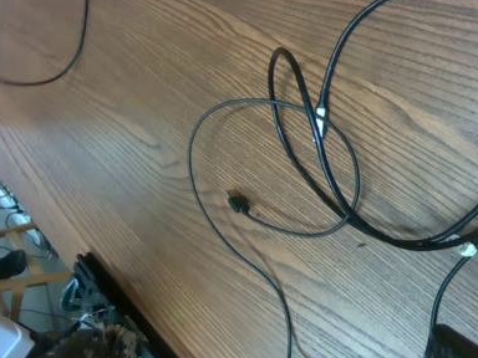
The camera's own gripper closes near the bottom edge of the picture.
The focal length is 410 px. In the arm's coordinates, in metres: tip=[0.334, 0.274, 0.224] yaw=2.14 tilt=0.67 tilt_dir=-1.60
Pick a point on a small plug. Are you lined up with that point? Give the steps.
Small plug: at (237, 199)
Where the gripper would land if it went straight down: (458, 226)
Offset right in the image ≈ -0.197 m
Offset up in the image ≈ 0.010 m
Image right, in the arm's axes = (cos(yaw), sin(yaw)) = (cos(2.14), sin(2.14)) = (-0.539, 0.842)
Image up, in the arm's axes = (-sin(yaw), cos(yaw)) = (-0.842, -0.539)
Move = offset right · image right + offset up · image up = -0.197 · (-0.539, 0.842) + 0.010 · (-0.842, -0.539) = (0.098, -0.171) m
Goal = tip + move = (0.334, 0.274) + (0.098, -0.171) = (0.432, 0.103) m
Distance to move = √(0.098² + (-0.171)²) = 0.197 m
Lined up (within 0.02 m)? 0.197 ≥ 0.02, so no
